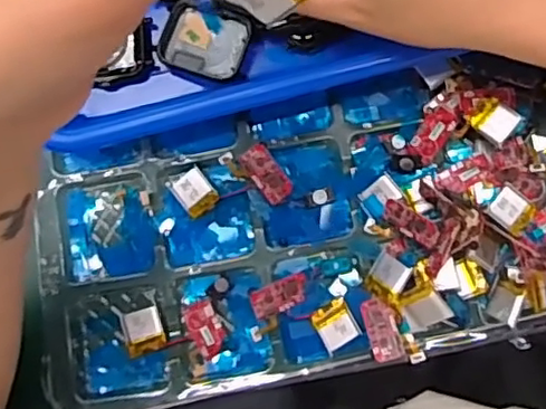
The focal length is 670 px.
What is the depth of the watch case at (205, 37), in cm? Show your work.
Opposite edges: (162, 30), (246, 58)
True span ≈ 4.4 cm
Apparent span = √((246 - 162)² + (58 - 30)²) = 89 px
Depth = focal length × true span / apparent span = 670 × 4.4 / 89 = 33.1 cm
